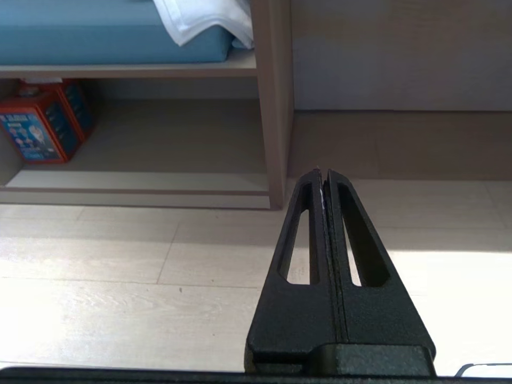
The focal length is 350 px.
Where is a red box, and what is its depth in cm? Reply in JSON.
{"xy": [29, 113], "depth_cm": 94.4}
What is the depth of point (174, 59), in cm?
72.5
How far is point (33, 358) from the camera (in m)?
0.719
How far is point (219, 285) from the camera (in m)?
0.839
